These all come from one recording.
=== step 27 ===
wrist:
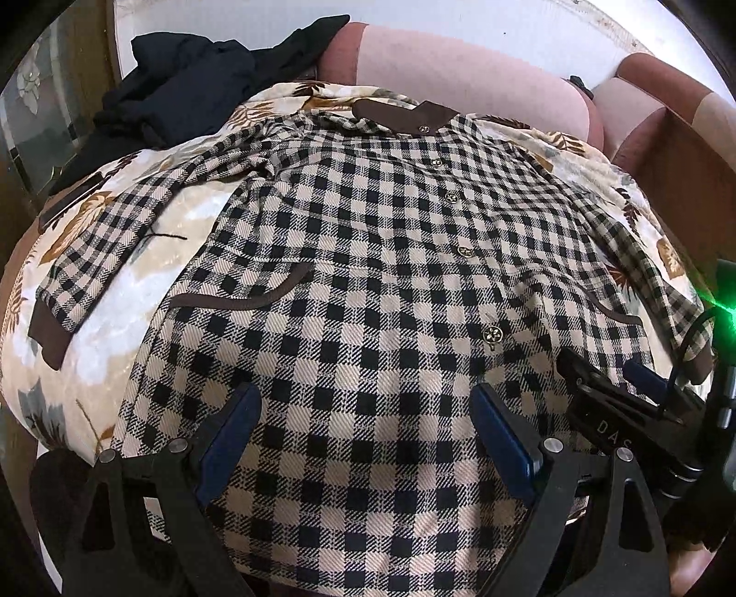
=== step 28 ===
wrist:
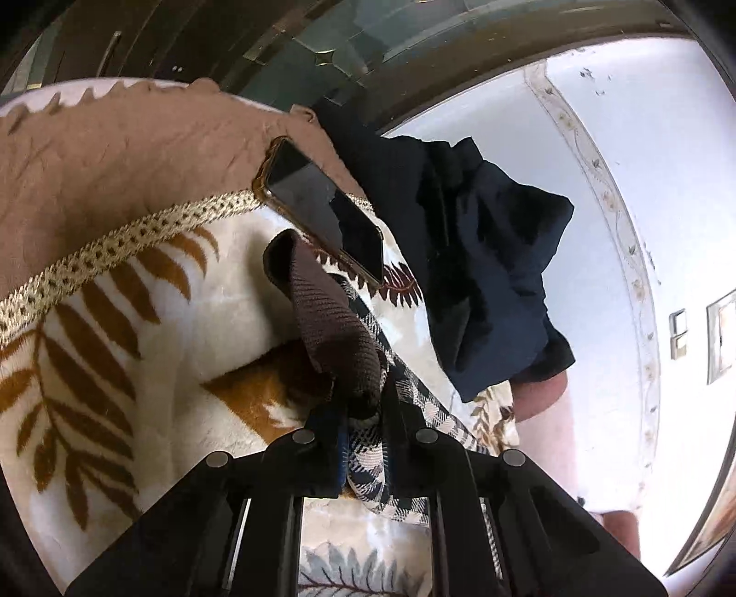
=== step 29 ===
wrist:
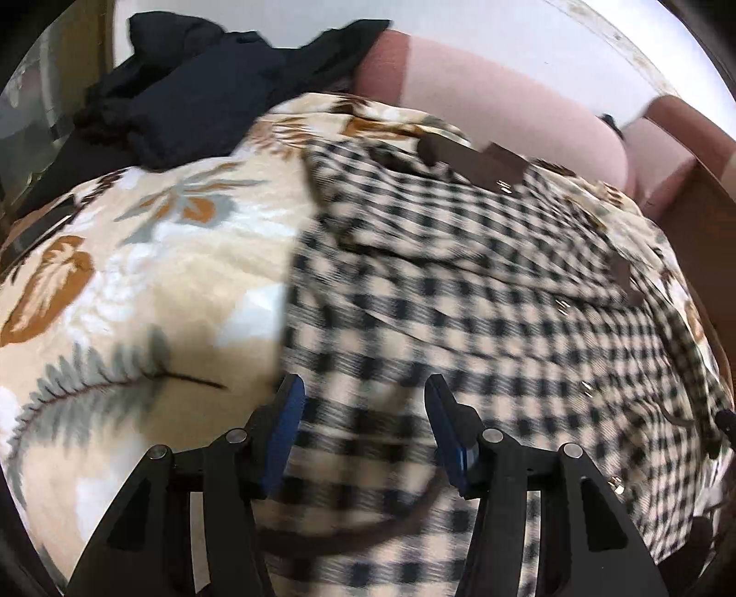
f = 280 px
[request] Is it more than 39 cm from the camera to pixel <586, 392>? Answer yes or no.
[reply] no
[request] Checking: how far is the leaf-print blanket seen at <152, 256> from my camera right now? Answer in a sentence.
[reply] The leaf-print blanket seen at <152, 256> sits about 17.0 cm away.
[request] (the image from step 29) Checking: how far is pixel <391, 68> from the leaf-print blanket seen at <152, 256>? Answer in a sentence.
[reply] That's roughly 52.7 cm.
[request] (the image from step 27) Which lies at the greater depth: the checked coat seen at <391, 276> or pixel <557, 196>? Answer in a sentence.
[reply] That's pixel <557, 196>.
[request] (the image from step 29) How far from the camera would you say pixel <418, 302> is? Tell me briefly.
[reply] 19.1 cm or so.
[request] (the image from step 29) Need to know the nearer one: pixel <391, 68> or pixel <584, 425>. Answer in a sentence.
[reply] That's pixel <584, 425>.
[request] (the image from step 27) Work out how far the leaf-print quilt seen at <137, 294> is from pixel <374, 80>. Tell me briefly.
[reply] 63.4 cm or so.
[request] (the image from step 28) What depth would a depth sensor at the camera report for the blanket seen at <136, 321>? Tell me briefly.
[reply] Estimated at 8.4 cm.
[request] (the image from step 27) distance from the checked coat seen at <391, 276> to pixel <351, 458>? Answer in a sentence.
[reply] I get 14.2 cm.
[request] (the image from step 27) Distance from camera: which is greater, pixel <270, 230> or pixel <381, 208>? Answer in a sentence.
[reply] Pixel <381, 208> is more distant.
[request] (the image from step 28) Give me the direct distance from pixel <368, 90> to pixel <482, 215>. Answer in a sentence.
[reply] They're about 57.3 cm apart.
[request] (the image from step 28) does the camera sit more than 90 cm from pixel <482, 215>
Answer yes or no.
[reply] no
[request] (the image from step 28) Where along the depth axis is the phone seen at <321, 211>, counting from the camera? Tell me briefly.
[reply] About 22.1 cm.
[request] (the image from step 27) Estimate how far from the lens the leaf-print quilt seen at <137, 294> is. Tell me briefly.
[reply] Estimated at 18.5 cm.
